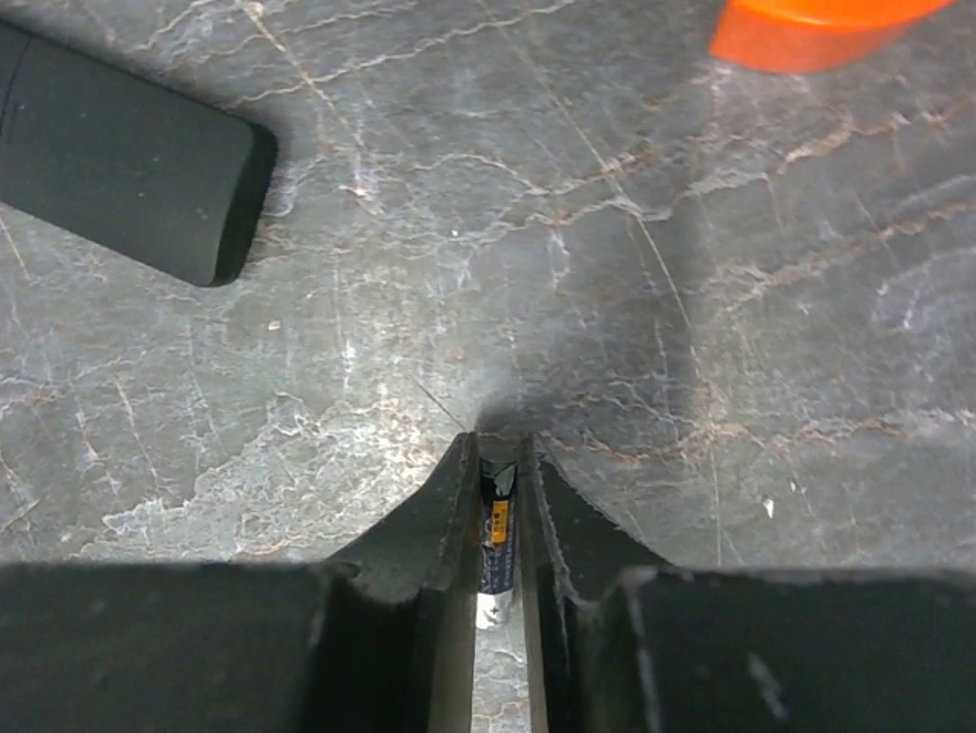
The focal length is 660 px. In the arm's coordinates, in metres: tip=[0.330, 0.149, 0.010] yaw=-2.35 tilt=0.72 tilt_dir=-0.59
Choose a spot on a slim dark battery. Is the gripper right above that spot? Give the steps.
Slim dark battery: pixel (2, 111)
Going straight down, the gripper lands at: (503, 439)
Gap right in the image: about -0.111 m
Gap up in the image: about 0.073 m
Image right, in the arm's axes = (cos(yaw), sin(yaw)) = (cos(-2.35), sin(-2.35)) = (-0.703, -0.711)
Image up, in the arm's axes = (-sin(yaw), cos(yaw)) = (0.711, -0.703)
Move = gap right * image right + gap up * image up = -0.111 * (-0.703, -0.711) + 0.073 * (0.711, -0.703) = (0.130, 0.028) m
New position = tip + move = (0.330, 0.149) + (0.130, 0.028) = (0.460, 0.177) m
Length of the move = sqrt(0.130^2 + 0.028^2) = 0.133 m
Lined up (within 0.02 m)? 0.133 >= 0.02, so no
